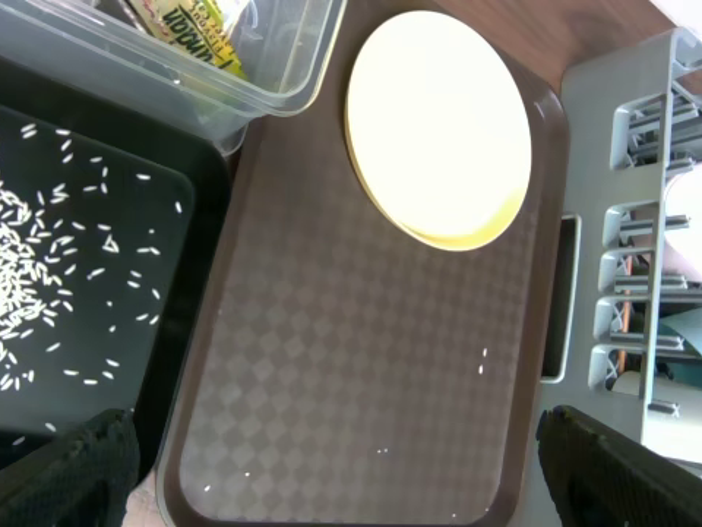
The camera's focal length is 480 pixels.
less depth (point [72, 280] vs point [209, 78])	point [209, 78]
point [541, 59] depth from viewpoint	0.47 m
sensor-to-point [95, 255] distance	0.26 m
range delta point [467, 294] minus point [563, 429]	0.31 m
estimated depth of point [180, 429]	0.27 m
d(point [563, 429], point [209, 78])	0.18 m
